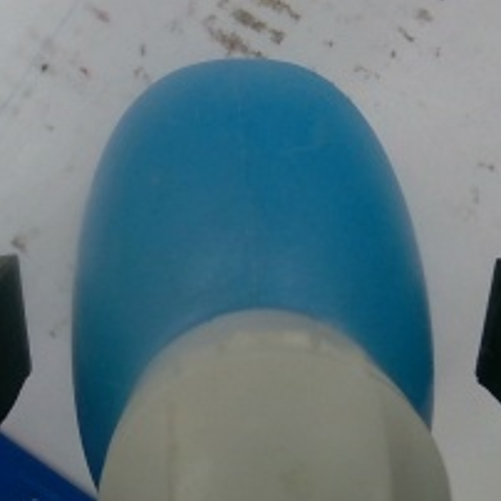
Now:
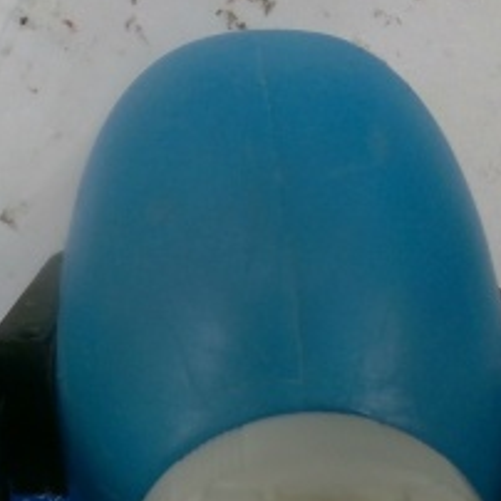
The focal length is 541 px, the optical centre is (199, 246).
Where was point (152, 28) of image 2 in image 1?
[158, 77]
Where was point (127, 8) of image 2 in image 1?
[137, 59]
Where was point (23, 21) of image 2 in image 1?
[44, 67]
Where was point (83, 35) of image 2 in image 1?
[96, 81]
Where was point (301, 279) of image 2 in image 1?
moved
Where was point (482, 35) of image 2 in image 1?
[451, 90]
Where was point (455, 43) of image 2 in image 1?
[427, 96]
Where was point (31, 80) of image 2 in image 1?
[47, 119]
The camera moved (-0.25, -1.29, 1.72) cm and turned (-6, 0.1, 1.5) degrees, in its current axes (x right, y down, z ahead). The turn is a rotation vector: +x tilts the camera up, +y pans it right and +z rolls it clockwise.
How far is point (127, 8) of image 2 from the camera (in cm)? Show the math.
Same point in image 1: (137, 59)
Lens distortion: small
Corrected for the turn = (137, 59) rotated by (6, -0.1, -1.5) degrees = (127, -5)
Parallax in y = -5 - 8 = -13 px
Pixels from centre = -5 - 246 = -251 px
Depth = (focal length * move down - pixels from centre * move ahead) / parallax = (541 * (-1.29) - (-251) * 1.72) / (-13) = (-697.89 - (-431.72)) / (-13) = -266.17 / (-13) = 20.5 cm
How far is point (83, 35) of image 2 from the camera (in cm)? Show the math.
Same point in image 1: (96, 81)
Lens distortion: small
Corrected for the turn = (96, 81) rotated by (6, -0.1, -1.5) degrees = (86, 20)
Parallax in y = 20 - 35 = -15 px
Pixels from centre = 20 - 246 = -226 px
Depth = (focal length * move down - pixels from centre * move ahead) / parallax = (541 * (-1.29) - (-226) * 1.72) / (-15) = (-697.89 - (-388.72)) / (-15) = -309.17 / (-15) = 20.6 cm
